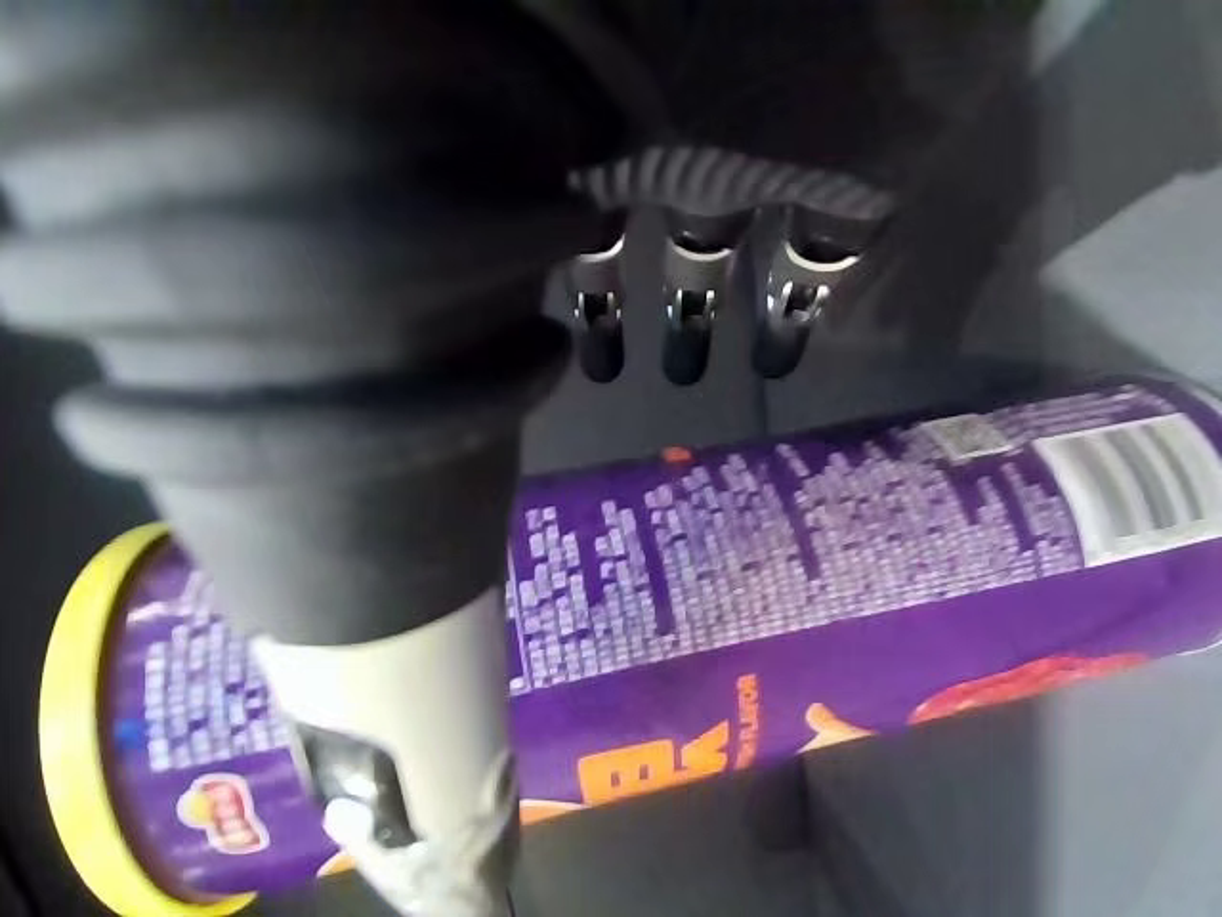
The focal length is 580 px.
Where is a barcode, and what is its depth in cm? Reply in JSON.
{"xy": [1138, 482], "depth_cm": 10.4}
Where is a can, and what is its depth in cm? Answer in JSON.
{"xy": [722, 610], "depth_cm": 9.4}
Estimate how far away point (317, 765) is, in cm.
6.8
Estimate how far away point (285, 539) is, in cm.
5.4
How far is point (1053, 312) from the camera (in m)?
0.14
